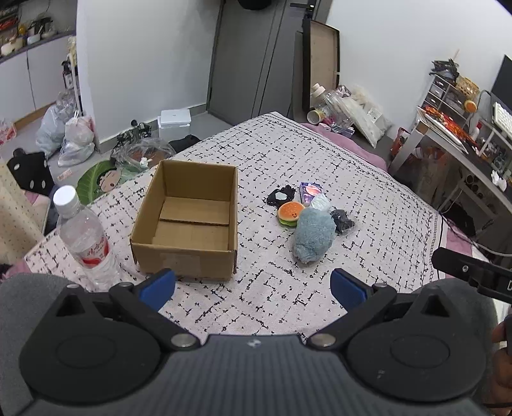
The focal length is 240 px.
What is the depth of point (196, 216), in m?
0.468
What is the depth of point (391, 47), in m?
0.785
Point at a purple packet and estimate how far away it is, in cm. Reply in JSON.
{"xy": [309, 191], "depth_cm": 54.9}
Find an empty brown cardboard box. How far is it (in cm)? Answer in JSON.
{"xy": [189, 221], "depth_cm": 45.4}
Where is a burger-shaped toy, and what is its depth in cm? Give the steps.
Position in the image: (290, 212)
Edges: (283, 225), (294, 201)
Size in pixels = √((294 - 283)² + (225 - 201)²) = 26 px
True size ≈ 5.6 cm
Depth = focal length × true size / size in pixels = 240 × 5.6 / 26 = 51.7 cm
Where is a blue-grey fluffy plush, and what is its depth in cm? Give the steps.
Position in the image: (313, 236)
Edges: (308, 262), (320, 210)
Size in pixels = √((320 - 308)² + (262 - 210)²) = 53 px
True size ≈ 9.4 cm
Depth = focal length × true size / size in pixels = 240 × 9.4 / 53 = 42.6 cm
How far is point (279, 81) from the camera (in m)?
1.280
